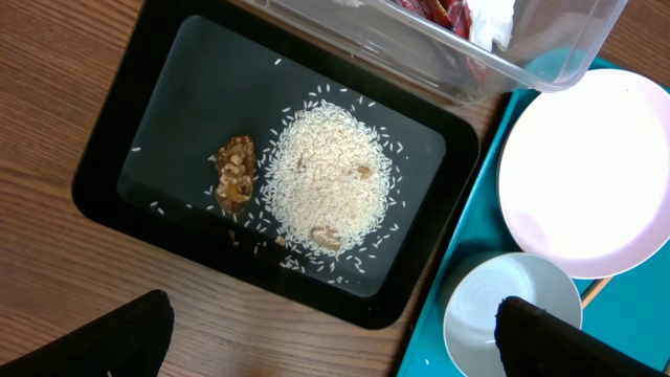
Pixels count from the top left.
In this image, the depth of the rice at [317, 193] is roughly 12 inches.
Aiming the tool tip at the teal tray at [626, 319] without moving forward requires 12 inches to the right and 8 inches down.
The light small cup is located 11 inches from the end effector's fingertips.
Relative to my fingers, the rice at [317, 193] is on my left.
Measured along the approach axis, the fingertips are short of the teal tray by 7 inches.
